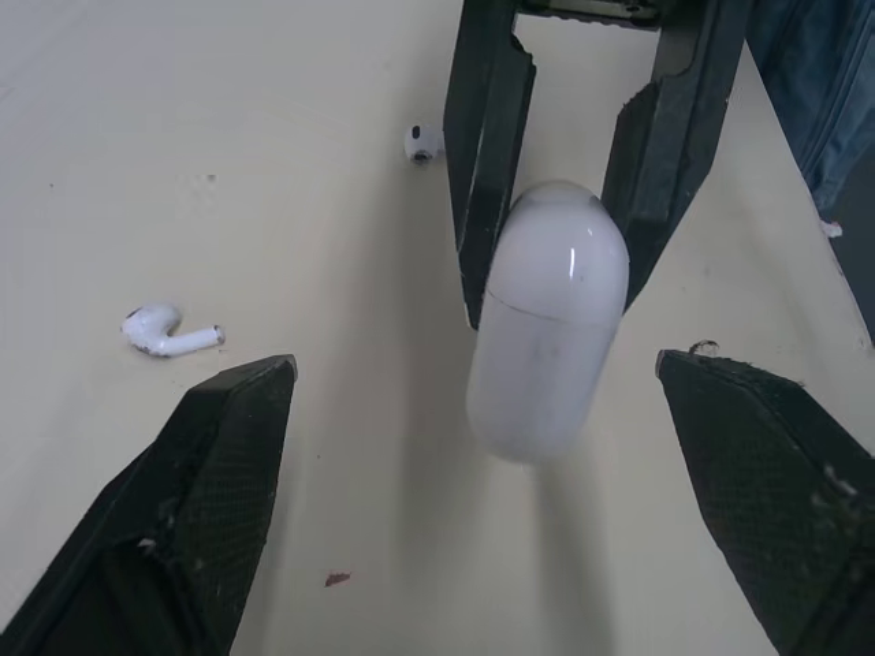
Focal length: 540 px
Checking: how far is the case located at x=547, y=321 from the earbud located at x=155, y=336?
=> 14.3 cm
teleop here, will the case located at x=547, y=321 fit between the pads at 3.8 cm open? (yes/no)
=> yes
The case located at x=547, y=321: how long?
=> 4.6 cm
Depth check: which is nearer the camera, the case located at x=547, y=321 or the earbud located at x=155, y=336?
=> the case
